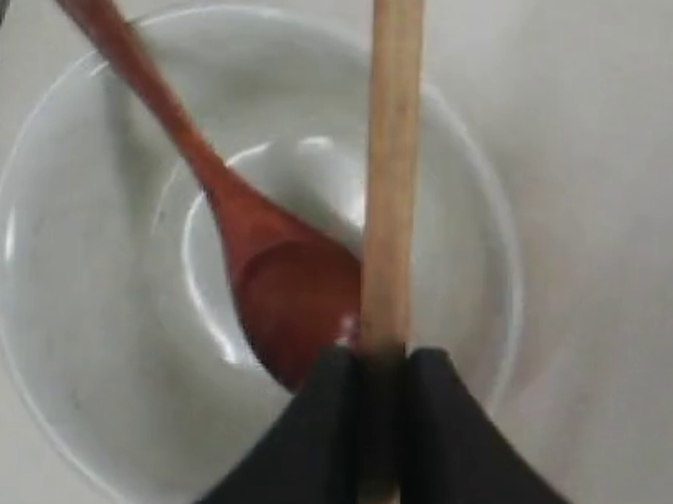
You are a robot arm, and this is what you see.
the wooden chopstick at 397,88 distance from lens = 10.5cm
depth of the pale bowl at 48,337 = 21.2cm
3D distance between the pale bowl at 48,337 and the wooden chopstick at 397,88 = 14.1cm
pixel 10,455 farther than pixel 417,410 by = 17.4cm
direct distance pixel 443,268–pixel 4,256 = 11.2cm
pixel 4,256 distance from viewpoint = 20.6cm
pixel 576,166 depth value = 22.2cm
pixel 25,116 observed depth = 25.9cm
